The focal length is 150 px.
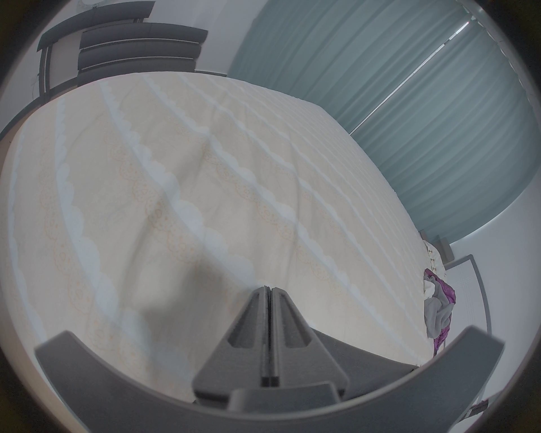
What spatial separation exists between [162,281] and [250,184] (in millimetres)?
118

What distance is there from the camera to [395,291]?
0.745ft

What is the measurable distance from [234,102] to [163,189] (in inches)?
9.90

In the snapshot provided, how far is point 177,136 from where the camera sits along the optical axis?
5.24 inches

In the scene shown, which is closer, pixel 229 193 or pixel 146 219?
pixel 146 219

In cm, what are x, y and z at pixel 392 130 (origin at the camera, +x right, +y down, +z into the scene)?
(102.5, -72.6, 88.5)

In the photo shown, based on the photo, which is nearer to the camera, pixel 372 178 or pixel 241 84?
pixel 241 84

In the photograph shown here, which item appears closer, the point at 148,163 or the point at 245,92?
the point at 148,163

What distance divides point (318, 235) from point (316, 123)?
19.43 inches

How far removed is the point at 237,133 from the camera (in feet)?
0.623

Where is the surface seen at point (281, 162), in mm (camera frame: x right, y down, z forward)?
(16, -79, 206)

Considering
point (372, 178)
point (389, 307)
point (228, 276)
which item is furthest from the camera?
point (372, 178)

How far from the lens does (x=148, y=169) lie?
0.100 m

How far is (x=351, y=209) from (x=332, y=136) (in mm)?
407

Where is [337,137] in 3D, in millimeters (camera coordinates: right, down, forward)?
(299, -348, 561)

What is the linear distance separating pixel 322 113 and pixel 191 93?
0.893 metres

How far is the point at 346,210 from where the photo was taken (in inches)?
9.59

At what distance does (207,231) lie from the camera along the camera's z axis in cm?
10.6

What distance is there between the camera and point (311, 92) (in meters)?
1.070

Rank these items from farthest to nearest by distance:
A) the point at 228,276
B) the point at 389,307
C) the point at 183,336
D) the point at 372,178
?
1. the point at 372,178
2. the point at 389,307
3. the point at 228,276
4. the point at 183,336

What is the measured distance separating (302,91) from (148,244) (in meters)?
1.636

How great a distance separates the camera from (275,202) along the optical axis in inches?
6.25

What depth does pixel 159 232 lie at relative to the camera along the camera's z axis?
86 mm
